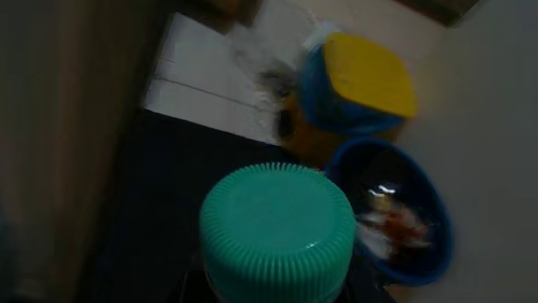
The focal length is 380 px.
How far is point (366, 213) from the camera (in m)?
0.707
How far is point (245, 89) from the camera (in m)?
0.972
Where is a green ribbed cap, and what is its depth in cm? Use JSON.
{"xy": [278, 222], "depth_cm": 6.8}
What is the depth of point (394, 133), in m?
0.870
